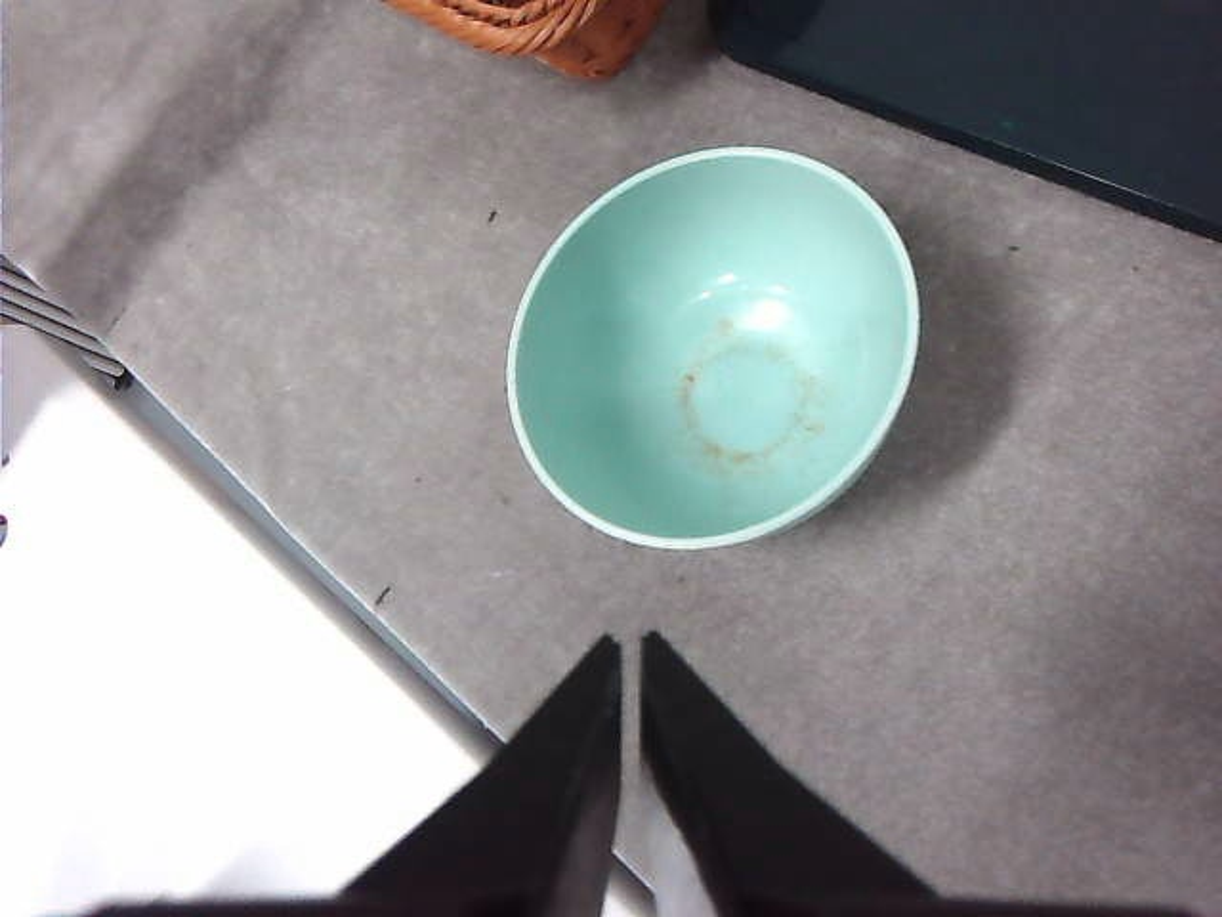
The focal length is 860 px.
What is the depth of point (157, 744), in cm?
34.3
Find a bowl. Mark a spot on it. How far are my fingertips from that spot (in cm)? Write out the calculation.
Where the fingertips would meet: pixel (633, 662), depth ~ 12.3 cm
Bowl: pixel (713, 342), depth ~ 29.3 cm
Forward = object depth - fingertip depth = 29.3 - 12.3 = 17.0 cm
Right of the fingertips ~ 2.9 cm
Down from the fingertips ~ -6.8 cm
Straight-line distance = sqrt(forward**2 + right**2 + down**2) = sqrt(17.0**2 + 2.9**2 + (-6.8)**2) = 18.5 cm
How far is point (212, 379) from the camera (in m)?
0.386
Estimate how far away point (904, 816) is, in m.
0.241
